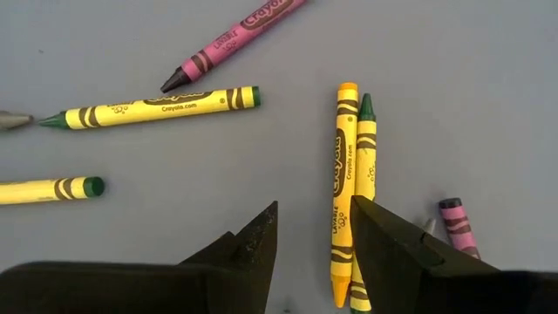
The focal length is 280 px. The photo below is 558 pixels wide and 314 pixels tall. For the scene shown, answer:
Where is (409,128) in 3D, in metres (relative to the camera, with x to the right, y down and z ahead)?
(0.058, -0.014, 0.127)

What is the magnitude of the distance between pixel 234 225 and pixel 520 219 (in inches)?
5.01

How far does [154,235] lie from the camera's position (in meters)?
0.119

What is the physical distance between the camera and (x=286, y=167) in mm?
123

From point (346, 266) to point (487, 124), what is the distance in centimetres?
9.2

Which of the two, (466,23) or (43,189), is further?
(466,23)

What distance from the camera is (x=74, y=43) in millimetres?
125

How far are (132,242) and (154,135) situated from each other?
0.046 meters

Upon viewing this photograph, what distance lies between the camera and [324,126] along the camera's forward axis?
0.125 metres

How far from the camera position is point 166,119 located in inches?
4.85

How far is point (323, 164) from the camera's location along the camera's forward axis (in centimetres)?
12.4

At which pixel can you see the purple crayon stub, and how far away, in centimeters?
(458, 220), 11.9 centimeters

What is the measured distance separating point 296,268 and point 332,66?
0.296ft

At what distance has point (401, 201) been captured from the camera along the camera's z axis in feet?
0.406

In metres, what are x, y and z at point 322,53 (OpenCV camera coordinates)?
(0.019, -0.048, 0.129)

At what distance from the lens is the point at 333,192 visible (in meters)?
0.119
